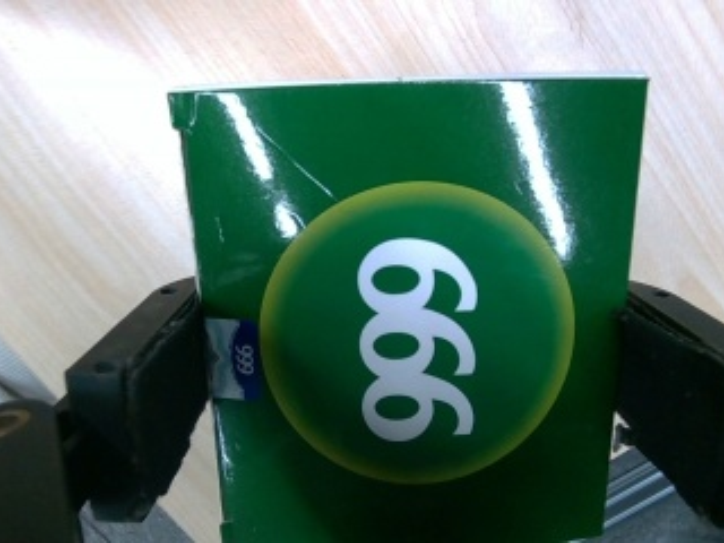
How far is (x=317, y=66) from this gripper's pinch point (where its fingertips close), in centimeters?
11.6

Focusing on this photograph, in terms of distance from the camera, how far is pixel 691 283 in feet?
0.666

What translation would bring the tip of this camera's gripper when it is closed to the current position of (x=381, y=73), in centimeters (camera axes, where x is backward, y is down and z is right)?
(-7.3, -8.3, -0.1)

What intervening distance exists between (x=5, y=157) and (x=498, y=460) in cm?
21.3

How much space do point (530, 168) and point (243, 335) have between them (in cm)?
5.6

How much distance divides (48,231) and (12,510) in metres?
0.184

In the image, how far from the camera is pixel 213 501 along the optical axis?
0.237 metres

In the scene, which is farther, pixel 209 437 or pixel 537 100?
pixel 209 437

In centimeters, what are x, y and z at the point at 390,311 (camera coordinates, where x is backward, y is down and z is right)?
(-8.4, 0.7, 0.5)

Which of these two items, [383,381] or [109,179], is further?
[109,179]

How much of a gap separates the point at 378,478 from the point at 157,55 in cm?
17.3

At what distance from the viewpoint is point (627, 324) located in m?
0.085

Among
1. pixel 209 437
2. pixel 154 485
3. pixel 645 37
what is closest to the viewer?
pixel 154 485

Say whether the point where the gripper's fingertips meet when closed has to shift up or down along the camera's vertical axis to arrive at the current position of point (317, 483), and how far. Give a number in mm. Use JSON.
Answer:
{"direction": "down", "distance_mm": 32}

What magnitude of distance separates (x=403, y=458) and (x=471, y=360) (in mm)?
23

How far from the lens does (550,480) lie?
0.092 meters

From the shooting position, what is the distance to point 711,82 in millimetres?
185

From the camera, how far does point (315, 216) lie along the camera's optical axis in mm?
81

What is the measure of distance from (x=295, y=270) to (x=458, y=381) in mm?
35

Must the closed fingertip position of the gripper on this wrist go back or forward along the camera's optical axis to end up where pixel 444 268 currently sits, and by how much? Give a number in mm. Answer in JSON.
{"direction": "back", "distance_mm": 30}

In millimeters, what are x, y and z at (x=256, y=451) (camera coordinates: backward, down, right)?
(-92, 34, -20)

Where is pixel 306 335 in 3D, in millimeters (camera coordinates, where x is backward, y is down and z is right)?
(-86, 11, -10)

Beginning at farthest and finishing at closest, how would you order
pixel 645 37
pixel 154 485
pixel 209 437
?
pixel 209 437 > pixel 645 37 > pixel 154 485

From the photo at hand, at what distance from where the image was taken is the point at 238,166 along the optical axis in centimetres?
8.0

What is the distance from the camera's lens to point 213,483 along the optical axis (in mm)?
234

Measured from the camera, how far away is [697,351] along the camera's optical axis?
0.070m
